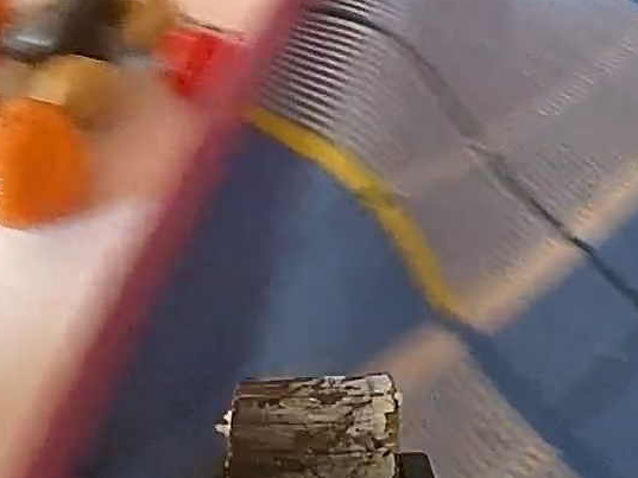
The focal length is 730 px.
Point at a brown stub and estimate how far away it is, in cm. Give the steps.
Location: (316, 472)
Edge pixels: (229, 474), (397, 474)
Apparent span = 397 - 229 = 168 px
Real span: about 2.5 cm
Depth = focal length * real span / apparent span = 730 * 2.5 / 168 = 10.9 cm
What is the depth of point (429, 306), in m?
0.191
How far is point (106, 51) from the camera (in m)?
0.254
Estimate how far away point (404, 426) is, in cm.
18.3
